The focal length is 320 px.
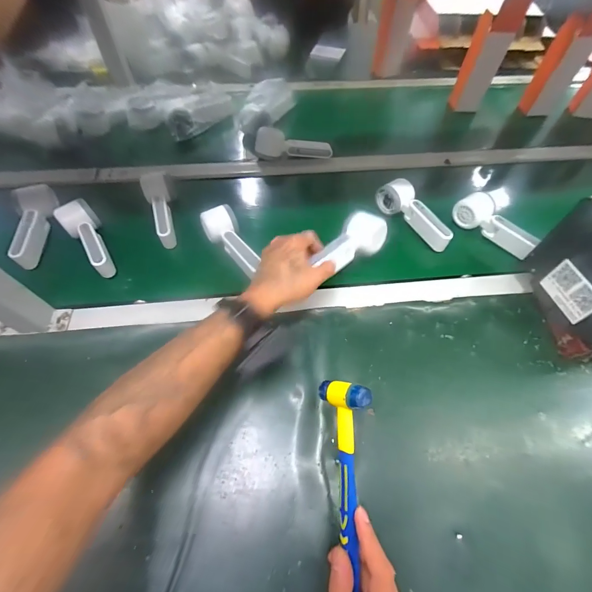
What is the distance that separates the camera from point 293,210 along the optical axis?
52.52 inches

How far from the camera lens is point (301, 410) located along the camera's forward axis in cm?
42.1

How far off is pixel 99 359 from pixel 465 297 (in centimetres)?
57.6

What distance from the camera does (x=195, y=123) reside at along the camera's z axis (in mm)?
722

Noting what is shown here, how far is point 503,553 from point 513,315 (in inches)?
12.71

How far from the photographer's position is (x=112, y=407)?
292 mm

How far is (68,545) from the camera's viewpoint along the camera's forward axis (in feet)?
0.78

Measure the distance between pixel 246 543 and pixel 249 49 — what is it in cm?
106.9

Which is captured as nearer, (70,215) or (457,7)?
(70,215)

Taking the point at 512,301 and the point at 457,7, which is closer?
the point at 512,301

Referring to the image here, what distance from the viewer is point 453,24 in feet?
2.87

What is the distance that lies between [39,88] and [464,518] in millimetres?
1087

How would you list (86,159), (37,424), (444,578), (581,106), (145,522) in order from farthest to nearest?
1. (581,106)
2. (86,159)
3. (37,424)
4. (145,522)
5. (444,578)

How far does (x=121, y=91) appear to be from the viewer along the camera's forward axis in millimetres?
761

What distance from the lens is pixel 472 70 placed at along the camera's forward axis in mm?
738

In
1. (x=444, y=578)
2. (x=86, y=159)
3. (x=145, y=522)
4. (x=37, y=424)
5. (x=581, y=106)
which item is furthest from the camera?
(x=581, y=106)

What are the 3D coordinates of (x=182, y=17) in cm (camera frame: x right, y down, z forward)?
(-27.5, -67.6, 78.0)

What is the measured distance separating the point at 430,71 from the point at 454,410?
3.097 ft

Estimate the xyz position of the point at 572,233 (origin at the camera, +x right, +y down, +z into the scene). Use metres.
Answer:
(0.378, -0.085, 0.435)

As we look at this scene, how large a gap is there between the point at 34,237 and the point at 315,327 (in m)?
0.47

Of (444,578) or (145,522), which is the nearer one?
(444,578)

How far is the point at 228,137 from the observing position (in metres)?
0.79

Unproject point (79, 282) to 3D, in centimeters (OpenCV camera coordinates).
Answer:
(-32.6, -1.9, 48.7)
